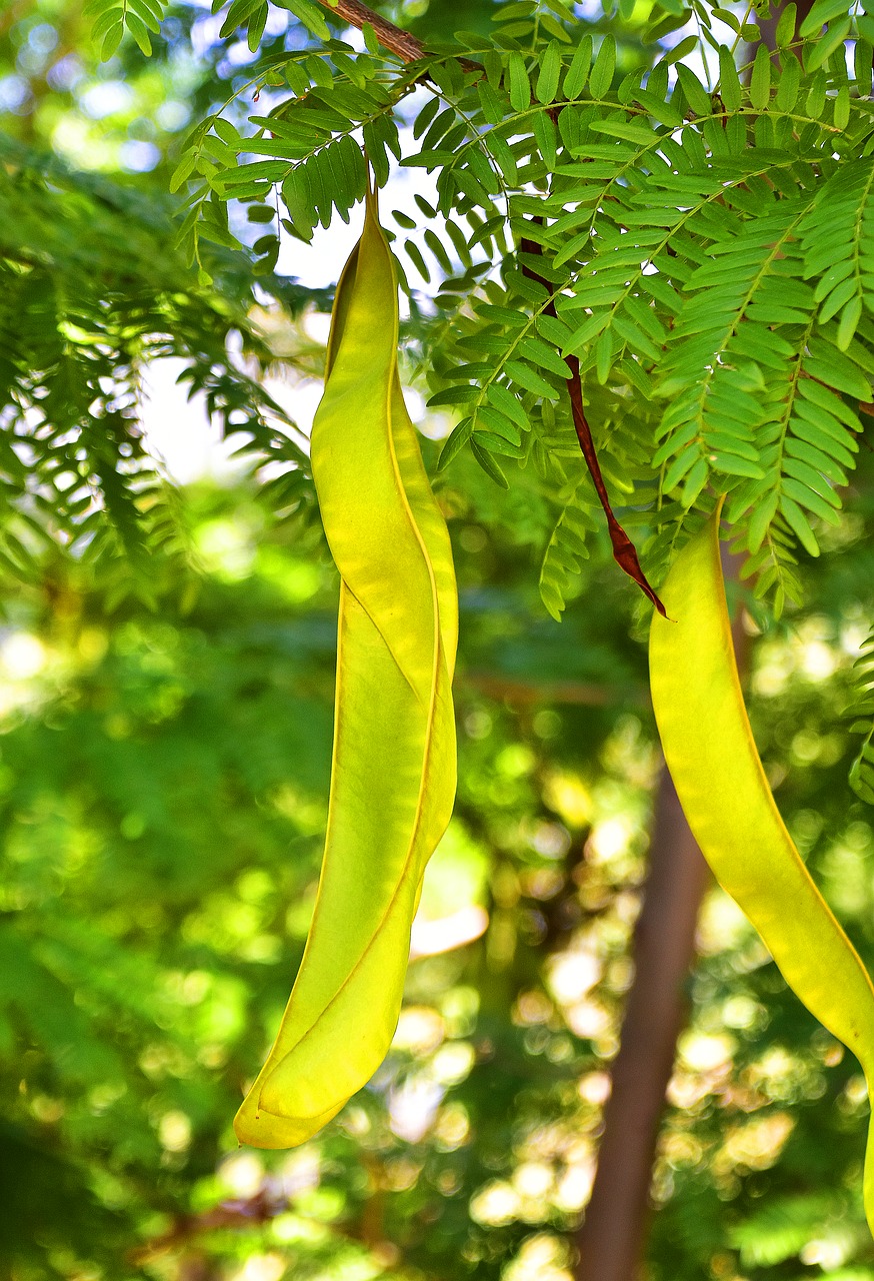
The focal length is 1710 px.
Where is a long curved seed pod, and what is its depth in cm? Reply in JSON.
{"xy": [369, 715], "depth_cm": 36.8}
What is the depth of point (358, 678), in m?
0.370
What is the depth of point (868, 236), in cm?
36.7
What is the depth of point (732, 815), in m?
0.399
